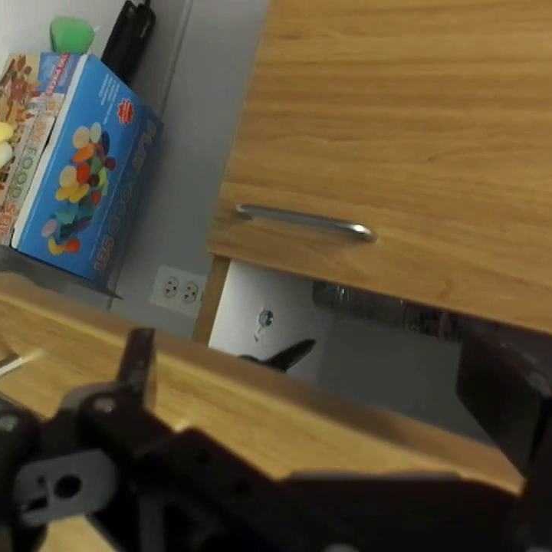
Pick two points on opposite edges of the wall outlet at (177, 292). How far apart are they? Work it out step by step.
Physical span ≈ 6.6 cm
Edges: (173, 310), (183, 270)
Span in pixels = √((183 - 173)² + (310 - 270)²) = 41 px
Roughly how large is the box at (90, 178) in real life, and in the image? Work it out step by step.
Physical span ≈ 27.6 cm
Edges: (56, 266), (127, 86)
Span in pixels = √((127 - 56)² + (266 - 86)²) = 193 px
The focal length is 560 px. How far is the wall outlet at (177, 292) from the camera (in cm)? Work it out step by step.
Distance from the camera = focal length · physical span / span in pixels = 560 · 6.6 / 41 = 90.1 cm
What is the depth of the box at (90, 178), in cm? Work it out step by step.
Distance from the camera = focal length · physical span / span in pixels = 560 · 27.6 / 193 = 80.1 cm
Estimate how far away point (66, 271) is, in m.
0.792
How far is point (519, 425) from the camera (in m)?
0.130
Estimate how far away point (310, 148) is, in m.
0.433
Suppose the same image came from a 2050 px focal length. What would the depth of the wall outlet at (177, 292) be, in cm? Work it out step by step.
Distance from the camera = focal length · physical span / span in pixels = 2050 · 6.6 / 41 = 330.0 cm
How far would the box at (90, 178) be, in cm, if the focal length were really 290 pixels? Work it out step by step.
Distance from the camera = focal length · physical span / span in pixels = 290 · 27.6 / 193 = 41.5 cm
